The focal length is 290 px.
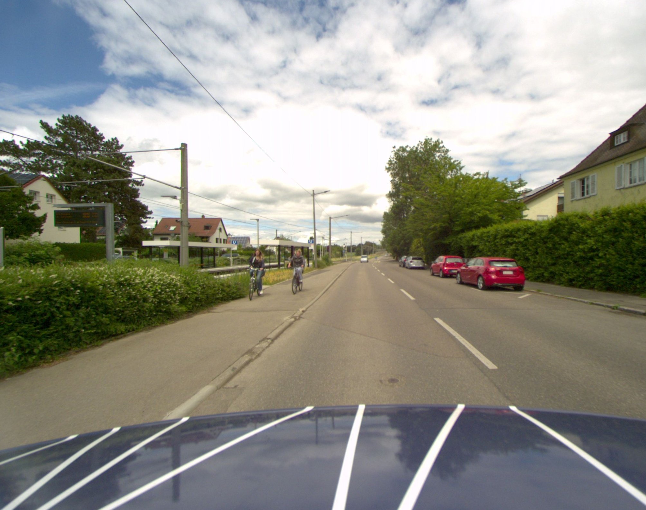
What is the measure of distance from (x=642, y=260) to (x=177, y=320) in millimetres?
13893

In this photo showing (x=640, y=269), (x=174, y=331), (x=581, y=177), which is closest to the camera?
(x=174, y=331)

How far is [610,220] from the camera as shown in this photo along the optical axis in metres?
9.40

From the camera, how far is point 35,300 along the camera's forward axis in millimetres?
4891

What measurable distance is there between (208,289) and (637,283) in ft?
45.0

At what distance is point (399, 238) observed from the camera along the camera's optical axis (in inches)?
2573

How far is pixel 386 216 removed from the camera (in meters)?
72.9

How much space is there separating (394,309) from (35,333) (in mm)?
7448

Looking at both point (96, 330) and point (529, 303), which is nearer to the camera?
point (96, 330)

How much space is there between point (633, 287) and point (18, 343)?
15011 mm

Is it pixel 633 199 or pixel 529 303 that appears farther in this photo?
pixel 633 199

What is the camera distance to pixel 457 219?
2710cm

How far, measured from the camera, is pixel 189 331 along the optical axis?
7183mm

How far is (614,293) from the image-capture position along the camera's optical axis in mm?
9224

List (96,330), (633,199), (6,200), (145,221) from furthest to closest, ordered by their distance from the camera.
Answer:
(145,221)
(6,200)
(633,199)
(96,330)

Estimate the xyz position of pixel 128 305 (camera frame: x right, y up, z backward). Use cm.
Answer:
(-379, -101, -646)

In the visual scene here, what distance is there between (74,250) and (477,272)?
123ft

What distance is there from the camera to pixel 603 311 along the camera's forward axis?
7.32 m

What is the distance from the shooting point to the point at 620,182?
52.5 ft

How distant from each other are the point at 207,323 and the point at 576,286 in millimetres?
13756

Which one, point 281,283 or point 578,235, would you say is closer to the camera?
point 578,235

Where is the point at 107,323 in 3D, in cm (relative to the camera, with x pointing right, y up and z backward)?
(-393, -128, -610)

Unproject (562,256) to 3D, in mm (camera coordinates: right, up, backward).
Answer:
(10619, -42, -11568)
